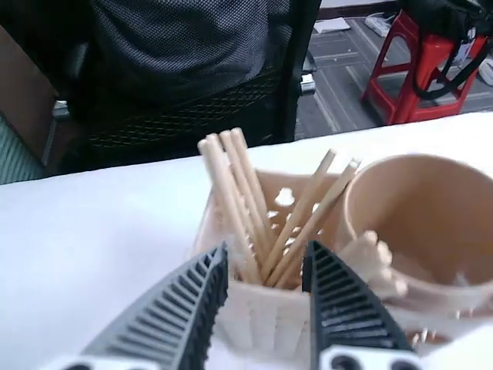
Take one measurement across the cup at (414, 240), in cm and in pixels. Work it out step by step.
True size ≈ 8.0 cm
Edge pixels: (414, 155), (414, 309)
Apparent size = 309 - 155 = 154 px
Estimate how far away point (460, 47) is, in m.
1.25
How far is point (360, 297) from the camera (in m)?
0.10
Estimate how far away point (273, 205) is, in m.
0.23
